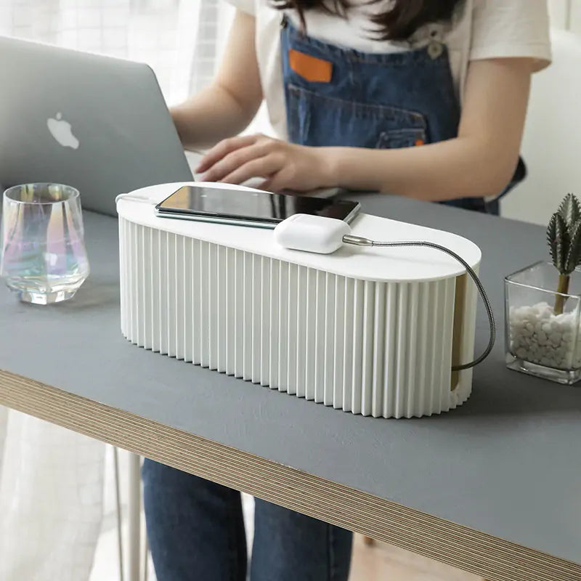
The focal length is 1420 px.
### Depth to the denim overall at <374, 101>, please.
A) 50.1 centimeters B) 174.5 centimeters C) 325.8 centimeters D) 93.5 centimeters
B) 174.5 centimeters

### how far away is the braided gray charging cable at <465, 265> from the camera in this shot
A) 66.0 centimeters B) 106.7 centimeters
B) 106.7 centimeters

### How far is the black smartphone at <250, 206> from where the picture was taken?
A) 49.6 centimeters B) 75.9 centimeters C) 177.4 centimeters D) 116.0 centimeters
D) 116.0 centimeters

